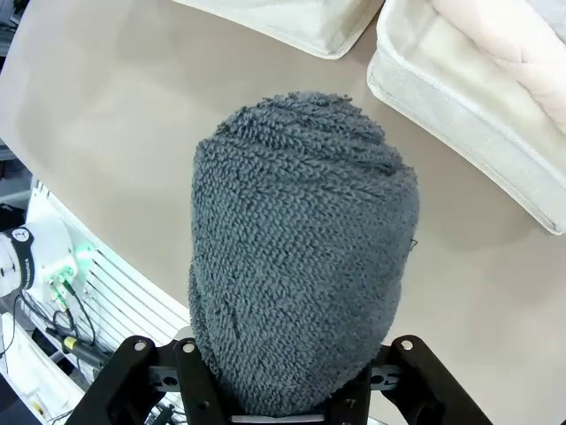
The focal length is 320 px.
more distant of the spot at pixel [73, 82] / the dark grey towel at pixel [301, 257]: The spot at pixel [73, 82]
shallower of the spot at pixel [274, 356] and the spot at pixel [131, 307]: The spot at pixel [274, 356]
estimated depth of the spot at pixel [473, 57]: 0.250 metres
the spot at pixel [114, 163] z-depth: 0.364 metres
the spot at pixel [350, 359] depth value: 0.083 metres
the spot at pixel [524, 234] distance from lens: 0.277 metres
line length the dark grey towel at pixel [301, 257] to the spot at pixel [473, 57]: 0.304 metres
